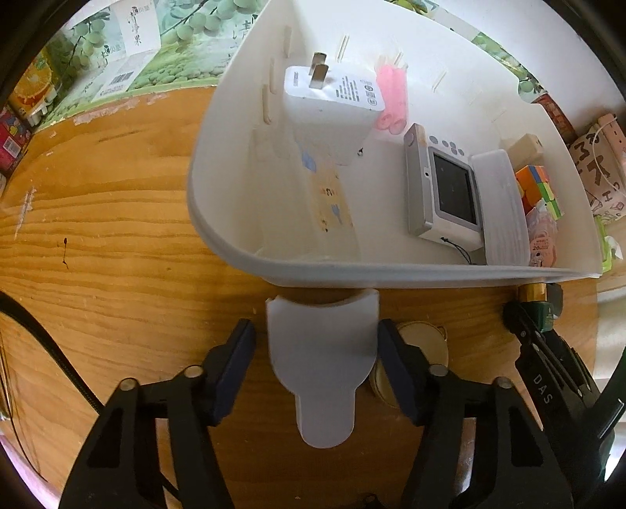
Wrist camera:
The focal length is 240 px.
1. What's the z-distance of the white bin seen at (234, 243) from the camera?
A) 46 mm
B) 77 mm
A) 46 mm
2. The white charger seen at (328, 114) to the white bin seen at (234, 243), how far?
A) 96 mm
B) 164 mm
A) 96 mm
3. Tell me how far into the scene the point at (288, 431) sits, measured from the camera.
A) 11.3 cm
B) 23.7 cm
A) 11.3 cm
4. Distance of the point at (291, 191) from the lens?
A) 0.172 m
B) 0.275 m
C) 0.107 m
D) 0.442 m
C) 0.107 m
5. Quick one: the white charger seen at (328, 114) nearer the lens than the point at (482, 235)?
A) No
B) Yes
B) Yes
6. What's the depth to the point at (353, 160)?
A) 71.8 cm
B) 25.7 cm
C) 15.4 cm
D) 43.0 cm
C) 15.4 cm
